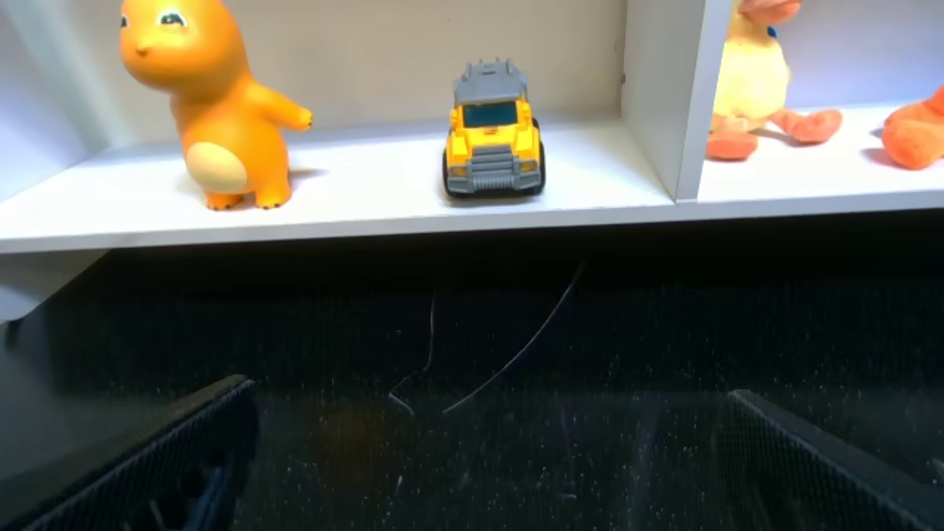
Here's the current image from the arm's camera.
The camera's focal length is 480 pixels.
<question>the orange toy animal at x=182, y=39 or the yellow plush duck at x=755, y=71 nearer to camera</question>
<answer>the orange toy animal</answer>
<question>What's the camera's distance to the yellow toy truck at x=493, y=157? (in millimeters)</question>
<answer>279 mm</answer>
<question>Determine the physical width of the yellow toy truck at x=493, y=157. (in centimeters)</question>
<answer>5.3 cm</answer>
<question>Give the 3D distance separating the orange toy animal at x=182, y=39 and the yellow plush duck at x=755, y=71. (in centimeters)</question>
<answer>35.4 cm</answer>
